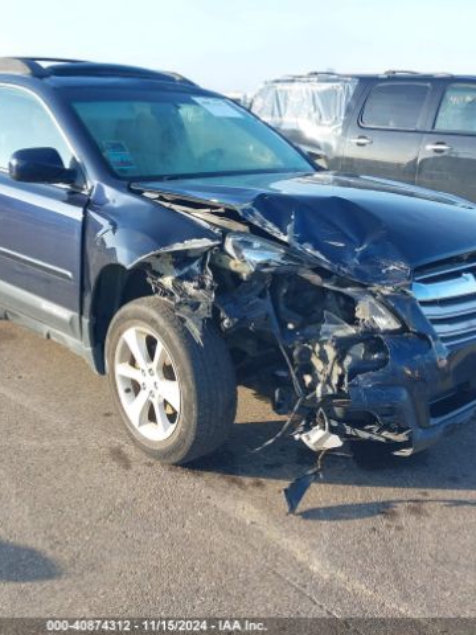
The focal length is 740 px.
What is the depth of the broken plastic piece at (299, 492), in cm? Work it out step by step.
Endpoints: (318, 467), (287, 512)
Actual span: about 23.9 cm
Span in the image = sqrt((318 - 287)^2 + (512 - 467)^2) = 55 px
Depth = focal length * actual span / span in the image = 740 * 23.9 / 55 = 321.6 cm
